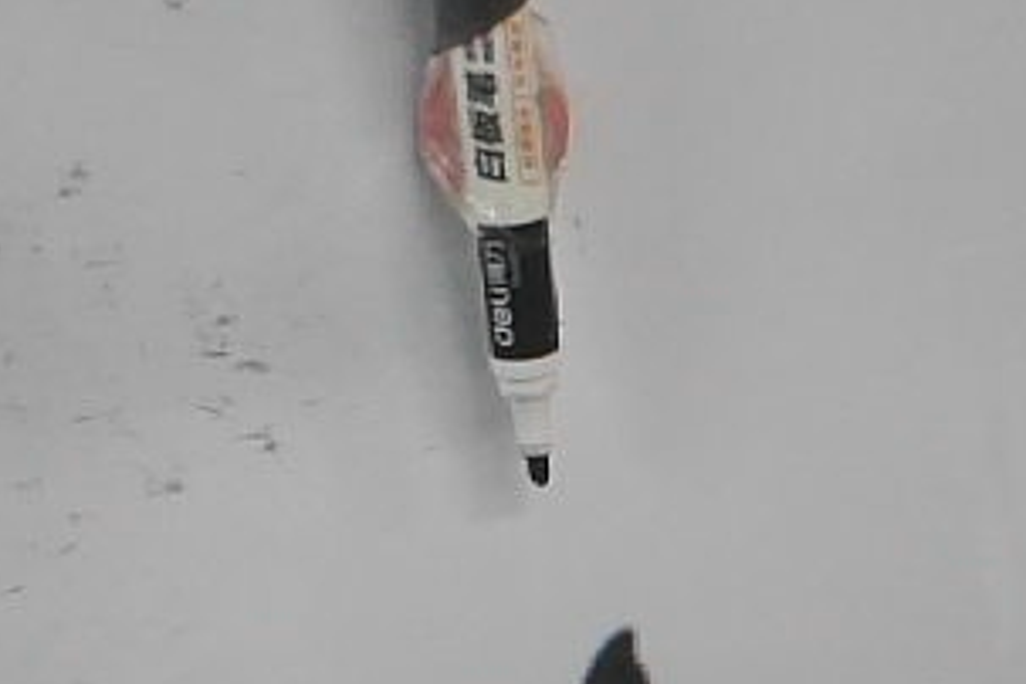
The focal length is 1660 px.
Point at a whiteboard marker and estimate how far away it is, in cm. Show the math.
Pixel: (489, 99)
Opposite edges: (420, 125), (565, 119)
Apparent size = sqrt((565 - 420)^2 + (125 - 119)^2) = 145 px
Physical size ≈ 2.8 cm
Depth = focal length * physical size / apparent size = 1660 * 2.8 / 145 = 32.1 cm
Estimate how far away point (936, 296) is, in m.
0.35
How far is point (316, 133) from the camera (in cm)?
32.7
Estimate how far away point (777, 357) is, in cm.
35.4
